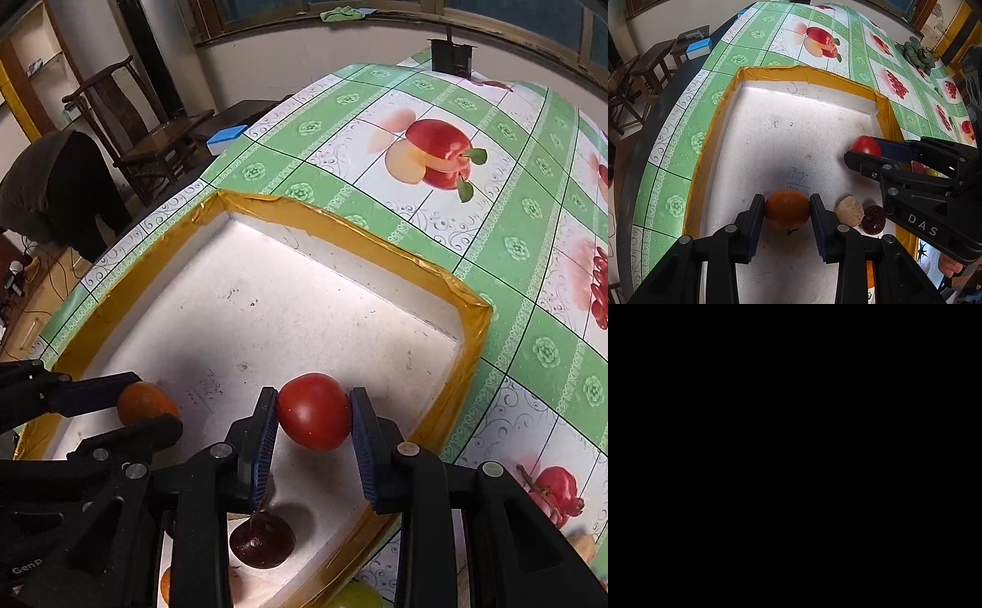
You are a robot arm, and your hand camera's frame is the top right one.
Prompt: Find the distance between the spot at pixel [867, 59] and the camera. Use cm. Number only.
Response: 28.3

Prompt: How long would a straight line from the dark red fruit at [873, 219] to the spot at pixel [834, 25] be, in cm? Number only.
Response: 35.9

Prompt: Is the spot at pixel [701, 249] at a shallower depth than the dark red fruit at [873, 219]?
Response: yes

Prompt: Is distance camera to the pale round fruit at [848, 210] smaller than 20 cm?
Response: yes

